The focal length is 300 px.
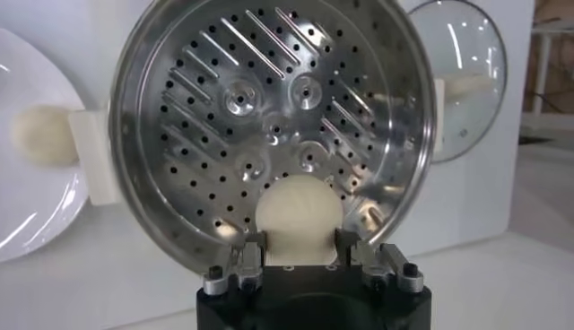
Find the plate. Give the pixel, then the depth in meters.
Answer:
[22,215], 0.397 meters

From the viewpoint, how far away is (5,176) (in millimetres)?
387

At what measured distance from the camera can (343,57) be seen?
1.078ft

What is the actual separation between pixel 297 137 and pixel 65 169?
12.76 inches

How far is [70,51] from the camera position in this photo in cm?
38.0

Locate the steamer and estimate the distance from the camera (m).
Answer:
[278,117], 0.322 m

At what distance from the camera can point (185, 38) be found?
0.913 ft

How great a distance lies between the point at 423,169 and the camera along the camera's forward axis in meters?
0.306

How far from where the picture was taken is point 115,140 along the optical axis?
232mm

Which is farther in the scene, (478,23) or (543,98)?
(543,98)

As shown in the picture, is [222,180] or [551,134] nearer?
[222,180]

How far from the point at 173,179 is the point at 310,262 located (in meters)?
0.172

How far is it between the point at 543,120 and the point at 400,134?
114.9 centimetres

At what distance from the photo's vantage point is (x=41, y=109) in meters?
0.378

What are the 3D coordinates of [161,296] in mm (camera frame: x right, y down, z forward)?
(-211, 208, 485)

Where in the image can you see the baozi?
[299, 211]

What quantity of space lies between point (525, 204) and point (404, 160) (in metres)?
0.654

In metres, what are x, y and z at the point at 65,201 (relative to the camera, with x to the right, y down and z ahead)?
(-0.308, 0.042, 0.402)

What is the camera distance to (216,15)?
28.2 cm

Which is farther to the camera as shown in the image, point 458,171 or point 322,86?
point 458,171
